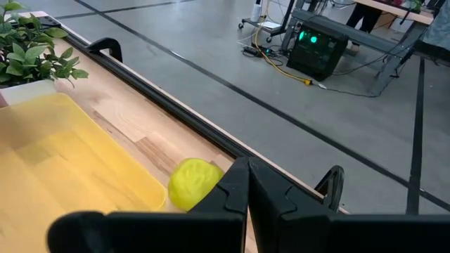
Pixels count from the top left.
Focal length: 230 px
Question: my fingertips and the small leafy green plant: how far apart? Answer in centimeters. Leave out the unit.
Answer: 37.4

